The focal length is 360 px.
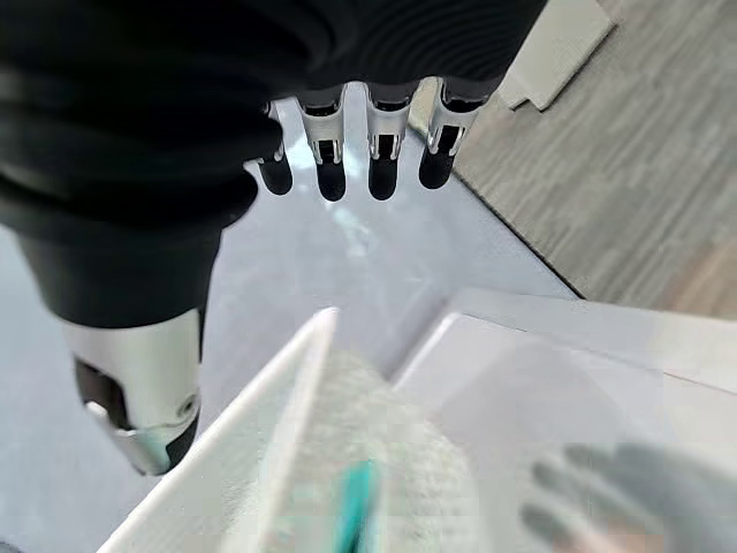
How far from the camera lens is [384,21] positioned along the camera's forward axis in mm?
73

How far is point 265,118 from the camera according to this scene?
0.220ft

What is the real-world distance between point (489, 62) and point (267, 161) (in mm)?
82

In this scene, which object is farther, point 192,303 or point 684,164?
point 684,164

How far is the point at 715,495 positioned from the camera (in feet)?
0.400

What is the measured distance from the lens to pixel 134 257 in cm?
6.1

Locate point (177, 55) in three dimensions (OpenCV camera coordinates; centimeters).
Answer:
(-2.4, -3.3, 5.1)

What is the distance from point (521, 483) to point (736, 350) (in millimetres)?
111

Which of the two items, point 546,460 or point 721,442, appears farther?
point 546,460

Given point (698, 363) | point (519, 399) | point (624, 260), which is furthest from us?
point (624, 260)

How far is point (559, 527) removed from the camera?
0.161 metres

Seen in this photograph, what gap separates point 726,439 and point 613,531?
54 mm

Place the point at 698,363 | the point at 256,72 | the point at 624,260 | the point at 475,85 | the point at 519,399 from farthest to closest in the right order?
1. the point at 624,260
2. the point at 519,399
3. the point at 698,363
4. the point at 475,85
5. the point at 256,72

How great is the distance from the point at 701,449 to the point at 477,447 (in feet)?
0.383

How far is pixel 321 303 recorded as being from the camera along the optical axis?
36.7 centimetres

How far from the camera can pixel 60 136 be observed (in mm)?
51

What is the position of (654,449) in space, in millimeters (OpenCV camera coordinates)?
(126, 65, 150)

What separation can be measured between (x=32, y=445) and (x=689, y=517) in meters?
0.460

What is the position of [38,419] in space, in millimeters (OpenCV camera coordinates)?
(-282, 115, 331)

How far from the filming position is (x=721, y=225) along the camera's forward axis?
900mm

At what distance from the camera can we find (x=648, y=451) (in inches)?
5.96

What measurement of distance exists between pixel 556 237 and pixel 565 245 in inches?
2.23

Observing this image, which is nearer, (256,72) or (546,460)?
(256,72)
